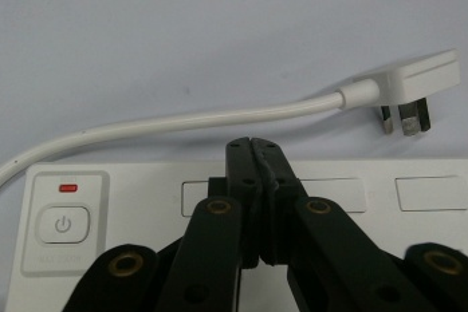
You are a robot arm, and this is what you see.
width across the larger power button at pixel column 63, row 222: 2 centimeters.
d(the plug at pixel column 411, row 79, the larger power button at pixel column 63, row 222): 15 centimeters.
